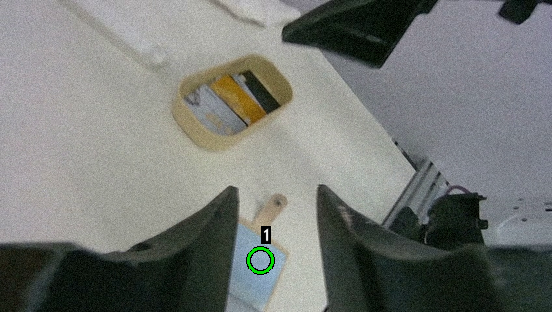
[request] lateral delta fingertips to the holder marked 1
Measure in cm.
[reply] left: 2.1
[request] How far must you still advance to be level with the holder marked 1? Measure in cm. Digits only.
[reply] 3.4
